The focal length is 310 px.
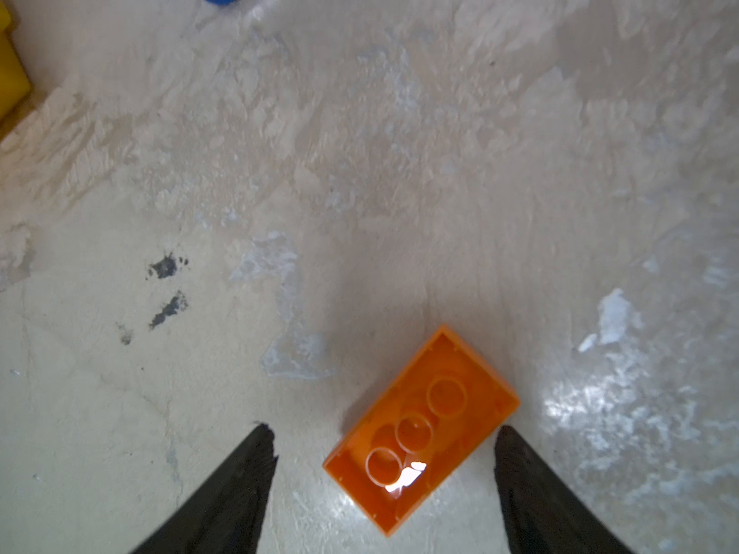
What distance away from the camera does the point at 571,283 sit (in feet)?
0.324

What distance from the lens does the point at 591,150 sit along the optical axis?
95mm

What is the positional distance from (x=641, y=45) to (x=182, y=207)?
0.175 meters

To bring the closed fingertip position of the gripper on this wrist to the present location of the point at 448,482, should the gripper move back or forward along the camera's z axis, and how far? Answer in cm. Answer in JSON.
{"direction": "forward", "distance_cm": 1.9}

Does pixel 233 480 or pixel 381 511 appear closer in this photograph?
pixel 233 480

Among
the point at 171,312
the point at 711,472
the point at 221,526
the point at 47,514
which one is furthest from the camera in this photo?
the point at 47,514

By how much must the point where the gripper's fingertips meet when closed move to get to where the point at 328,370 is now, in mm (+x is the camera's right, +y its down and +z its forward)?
(-19, -15, 30)

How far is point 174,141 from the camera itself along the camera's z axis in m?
0.138

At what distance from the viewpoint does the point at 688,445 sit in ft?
0.304

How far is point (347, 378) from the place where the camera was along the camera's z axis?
0.123 metres

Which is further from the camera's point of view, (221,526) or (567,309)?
(567,309)

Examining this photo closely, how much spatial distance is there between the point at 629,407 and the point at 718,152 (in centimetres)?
7.7

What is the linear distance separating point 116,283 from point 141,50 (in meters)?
0.098

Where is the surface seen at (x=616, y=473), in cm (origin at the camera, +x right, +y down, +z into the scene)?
(8.1, 6.0, 9.8)

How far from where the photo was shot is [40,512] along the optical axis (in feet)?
0.571

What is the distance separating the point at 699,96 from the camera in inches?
3.42

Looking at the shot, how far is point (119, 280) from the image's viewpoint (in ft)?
0.494

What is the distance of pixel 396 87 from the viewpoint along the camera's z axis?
0.111 metres

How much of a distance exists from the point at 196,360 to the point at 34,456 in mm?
117

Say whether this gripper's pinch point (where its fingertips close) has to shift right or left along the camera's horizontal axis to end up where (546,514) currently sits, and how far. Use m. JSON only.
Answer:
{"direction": "right", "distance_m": 0.034}

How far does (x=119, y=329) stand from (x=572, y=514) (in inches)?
7.22

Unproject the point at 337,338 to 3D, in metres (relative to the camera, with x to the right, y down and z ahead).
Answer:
(-0.012, 0.022, 0.123)

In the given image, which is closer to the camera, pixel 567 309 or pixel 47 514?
pixel 567 309

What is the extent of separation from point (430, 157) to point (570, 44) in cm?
5.3

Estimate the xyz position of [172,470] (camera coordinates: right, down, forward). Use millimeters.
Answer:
(-89, 83, 148)

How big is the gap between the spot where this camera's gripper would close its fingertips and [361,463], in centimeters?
2.1

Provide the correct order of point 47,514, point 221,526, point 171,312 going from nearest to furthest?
point 221,526, point 171,312, point 47,514
